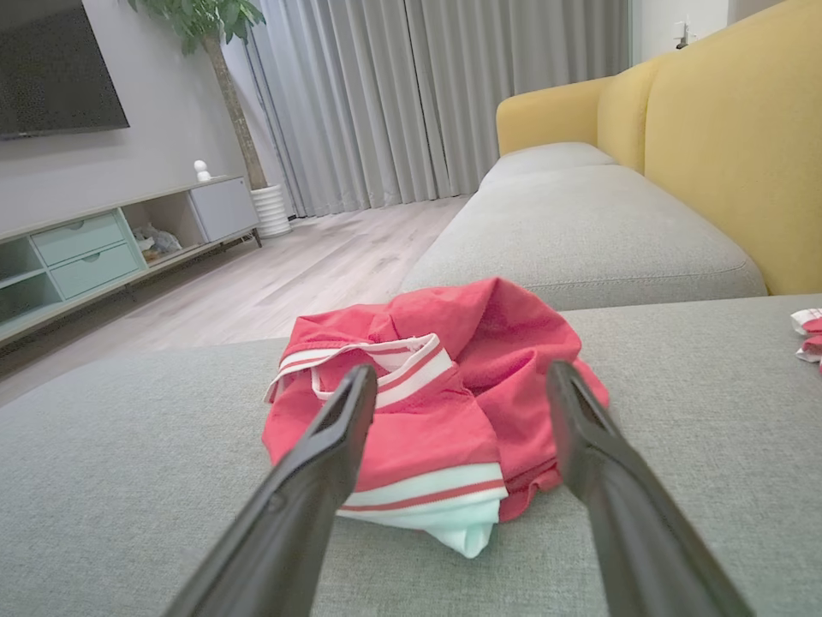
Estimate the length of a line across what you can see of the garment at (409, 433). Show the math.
True size ≈ 15.1 cm
Opposite edges: (358, 519), (502, 278)
Apparent size = √((502 − 358)² + (519 − 278)²) = 281 px
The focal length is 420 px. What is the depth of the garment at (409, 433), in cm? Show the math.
Distance = focal length × true size / apparent size = 420 × 15.1 / 281 = 22.6 cm
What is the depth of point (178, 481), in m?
0.28
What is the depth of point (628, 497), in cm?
7.1
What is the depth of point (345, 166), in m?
3.70
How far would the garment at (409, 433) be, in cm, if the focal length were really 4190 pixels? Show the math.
Distance = focal length × true size / apparent size = 4190 × 15.1 / 281 = 225.2 cm
